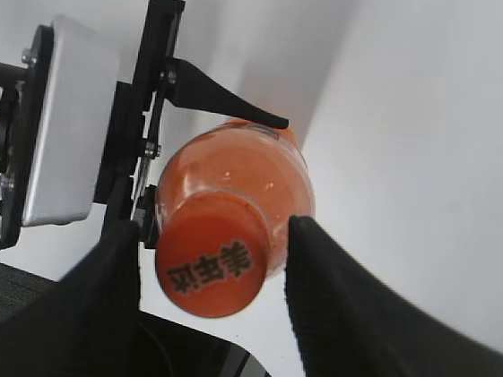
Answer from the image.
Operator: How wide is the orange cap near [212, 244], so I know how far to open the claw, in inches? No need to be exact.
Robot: 1 in.
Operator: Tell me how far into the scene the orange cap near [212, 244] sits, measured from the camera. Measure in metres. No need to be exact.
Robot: 0.11 m.
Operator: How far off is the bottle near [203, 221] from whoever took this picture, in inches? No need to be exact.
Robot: 4 in.
